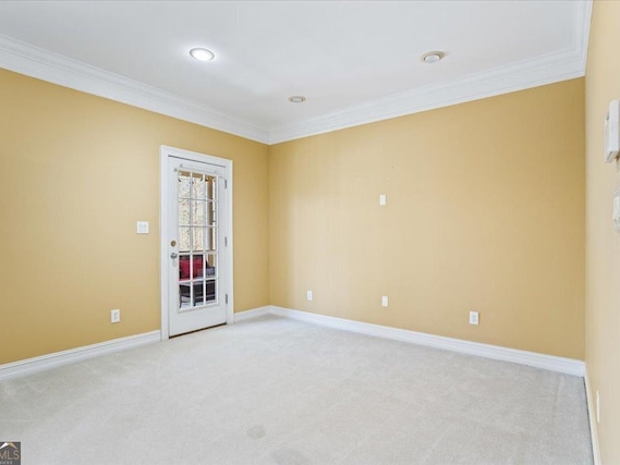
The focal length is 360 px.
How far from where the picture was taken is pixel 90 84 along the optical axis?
3.33 m

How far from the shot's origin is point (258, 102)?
420cm

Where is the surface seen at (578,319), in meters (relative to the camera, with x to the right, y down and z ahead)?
(2.19, 0.71, 3.03)

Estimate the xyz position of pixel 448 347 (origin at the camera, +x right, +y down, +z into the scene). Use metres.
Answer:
(1.38, 1.15, 3.66)

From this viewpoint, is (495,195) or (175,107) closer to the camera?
(495,195)

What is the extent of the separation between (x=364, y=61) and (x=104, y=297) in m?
3.28

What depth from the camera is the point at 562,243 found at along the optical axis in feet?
10.1

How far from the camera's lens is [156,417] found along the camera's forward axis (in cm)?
224

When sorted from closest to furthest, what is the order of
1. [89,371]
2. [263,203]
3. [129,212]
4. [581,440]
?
[581,440] → [89,371] → [129,212] → [263,203]

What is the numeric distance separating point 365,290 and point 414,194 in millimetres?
1243

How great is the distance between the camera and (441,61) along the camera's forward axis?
3.20 meters

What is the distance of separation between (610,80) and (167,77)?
11.2ft

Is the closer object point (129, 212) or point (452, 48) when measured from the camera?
point (452, 48)

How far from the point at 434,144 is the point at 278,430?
3.03 metres

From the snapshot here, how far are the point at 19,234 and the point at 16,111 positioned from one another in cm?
100

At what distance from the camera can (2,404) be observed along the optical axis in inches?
93.5

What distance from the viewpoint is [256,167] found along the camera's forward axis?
16.8 feet

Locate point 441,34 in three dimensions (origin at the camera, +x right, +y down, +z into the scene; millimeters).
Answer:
(997, -1503, 2774)

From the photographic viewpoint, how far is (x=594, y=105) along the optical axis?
85.5 inches

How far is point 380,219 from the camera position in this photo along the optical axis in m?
4.17

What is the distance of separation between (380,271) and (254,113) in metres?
2.51

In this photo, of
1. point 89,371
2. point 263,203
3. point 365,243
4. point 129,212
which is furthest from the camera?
point 263,203

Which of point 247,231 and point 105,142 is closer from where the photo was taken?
point 105,142
